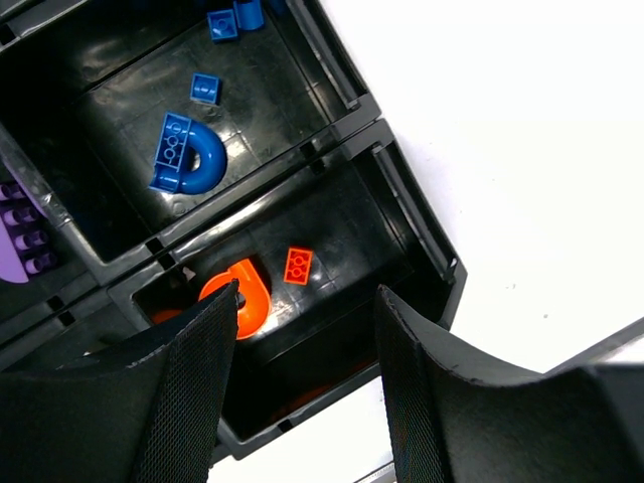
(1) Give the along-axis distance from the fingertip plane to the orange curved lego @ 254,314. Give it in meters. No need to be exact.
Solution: About 0.05 m.
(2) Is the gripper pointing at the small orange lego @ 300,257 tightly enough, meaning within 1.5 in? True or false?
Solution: False.
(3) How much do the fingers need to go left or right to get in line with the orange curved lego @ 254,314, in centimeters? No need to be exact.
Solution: 4 cm to the left.
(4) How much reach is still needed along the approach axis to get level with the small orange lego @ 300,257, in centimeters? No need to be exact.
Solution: About 8 cm.
